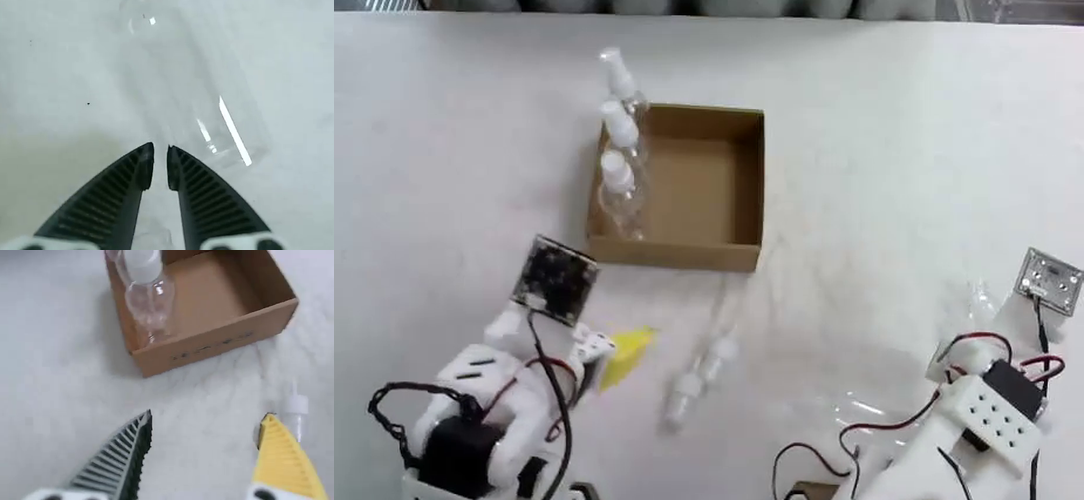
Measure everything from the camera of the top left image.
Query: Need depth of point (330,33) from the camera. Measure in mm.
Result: 164mm
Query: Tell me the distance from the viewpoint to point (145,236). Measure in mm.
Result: 166mm
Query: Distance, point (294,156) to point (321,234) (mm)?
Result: 50mm
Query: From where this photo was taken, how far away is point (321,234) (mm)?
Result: 169mm
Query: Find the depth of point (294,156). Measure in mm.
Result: 166mm
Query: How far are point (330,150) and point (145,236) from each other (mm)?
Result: 119mm
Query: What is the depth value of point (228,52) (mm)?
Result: 162mm
